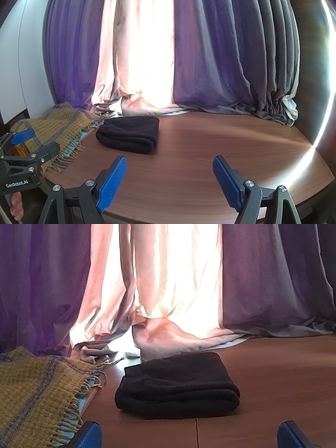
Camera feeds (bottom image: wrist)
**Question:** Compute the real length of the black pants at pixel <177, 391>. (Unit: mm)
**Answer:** In the real world, the longest dimension of the black pants at pixel <177, 391> is about 269 mm.

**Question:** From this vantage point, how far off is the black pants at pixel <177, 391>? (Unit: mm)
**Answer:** Looking through the camera, the black pants at pixel <177, 391> is about 459 mm away.

